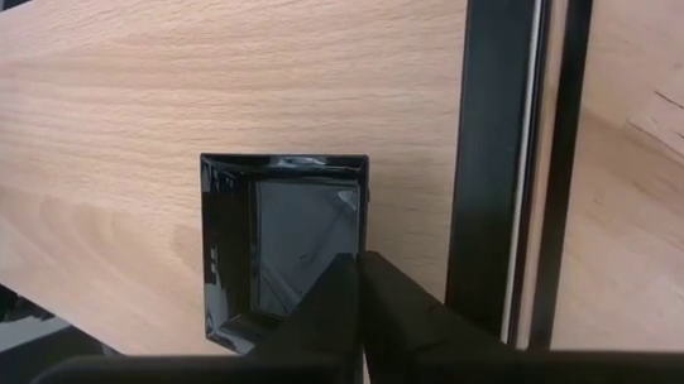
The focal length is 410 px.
(1) what depth is the spot at pixel [152, 311] at
(Unit: m)
Solution: Around 0.203 m
(2) the depth at the spot at pixel [429, 366] in m?
Solution: Around 0.056 m
(3) Say how far the spot at pixel [152, 311] is from the spot at pixel [482, 268]. (Unit: m)
Solution: Around 0.180 m
(4) Please determine whether the spot at pixel [431, 104] is closer to the camera than the spot at pixel [627, 42]. True or false?
Solution: True
(5) Not the pixel distance, the real one: how far is the spot at pixel [429, 366] from the spot at pixel [290, 278] in m?
Solution: Around 0.085 m
